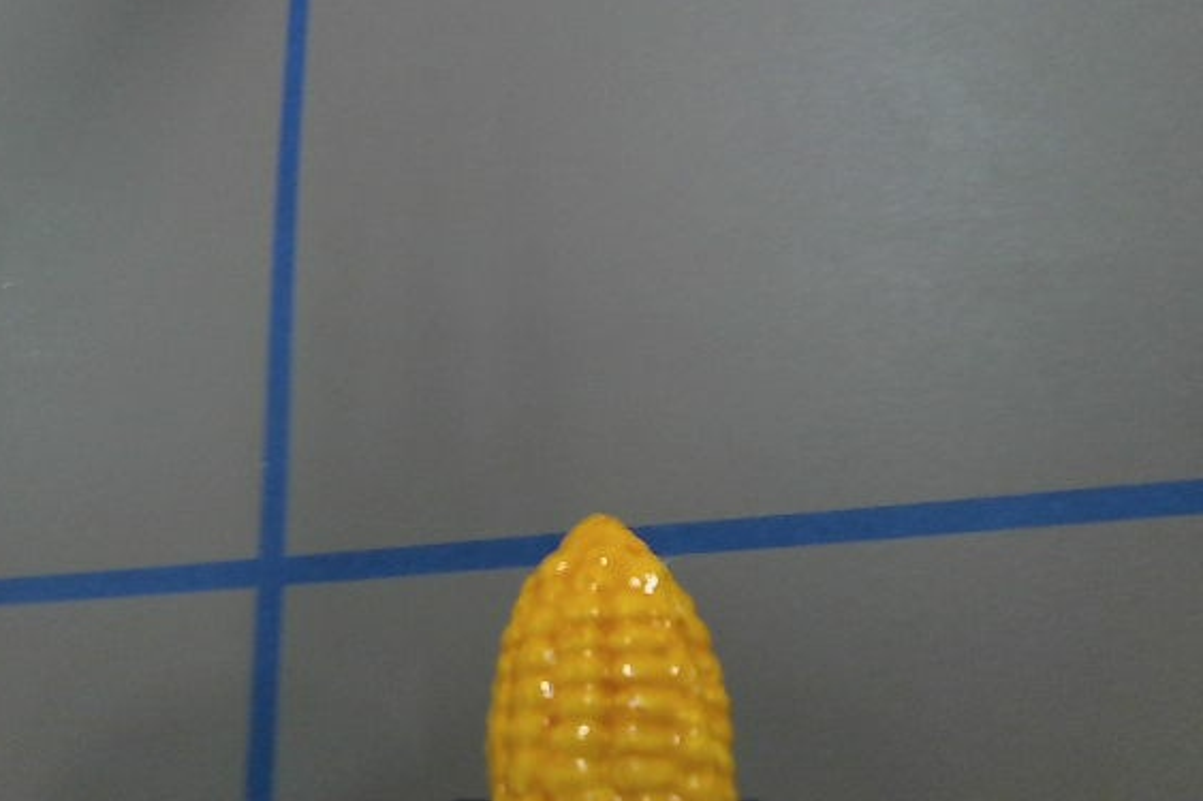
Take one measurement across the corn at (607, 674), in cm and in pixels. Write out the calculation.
Actual size ≈ 3.9 cm
Endpoints: (496, 674), (721, 674)
Size in pixels = 721 - 496 = 225 px
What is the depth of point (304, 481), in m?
0.355
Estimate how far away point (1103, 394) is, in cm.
30.2
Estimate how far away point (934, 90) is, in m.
0.357
